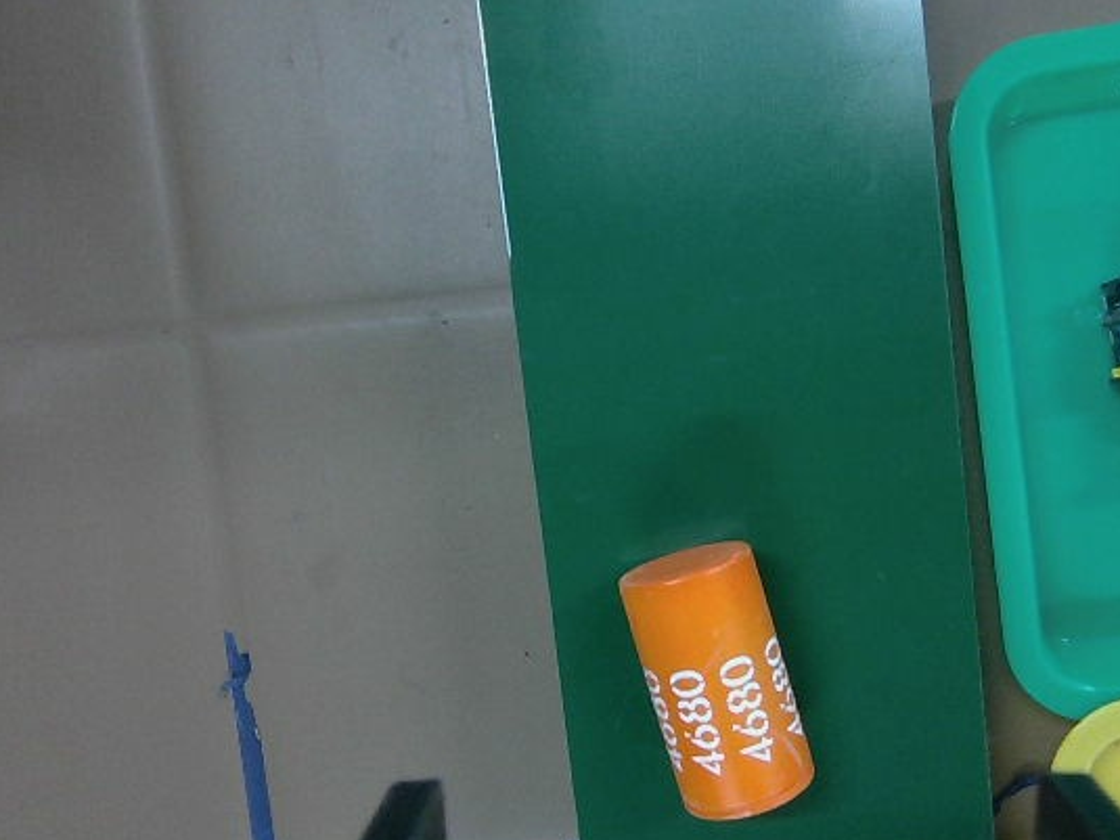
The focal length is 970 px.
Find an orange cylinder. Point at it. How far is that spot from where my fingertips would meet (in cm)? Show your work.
Where the fingertips would meet: pixel (737, 805), depth ≈ 16.0 cm
Orange cylinder: pixel (712, 662), depth ≈ 31.0 cm
Ahead = object depth - fingertip depth = 31.0 - 16.0 = 15.0 cm
Right of the fingertips ≈ 0.2 cm
Down from the fingertips ≈ 1.1 cm
Straight-line distance = √(ahead² + right² + down²) = √(15.0² + 0.2² + 1.1²) = 15.0 cm
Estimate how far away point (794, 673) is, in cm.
34.1
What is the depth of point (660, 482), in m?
0.338
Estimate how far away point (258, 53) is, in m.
0.407
